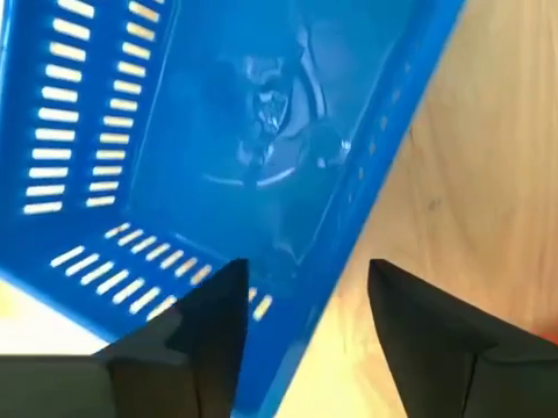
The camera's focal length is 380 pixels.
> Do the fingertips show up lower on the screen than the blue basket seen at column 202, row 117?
yes
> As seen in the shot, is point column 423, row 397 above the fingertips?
no
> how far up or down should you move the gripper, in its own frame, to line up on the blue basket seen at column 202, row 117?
up: 3.9 centimetres
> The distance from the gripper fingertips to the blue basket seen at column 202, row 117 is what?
8.3 centimetres
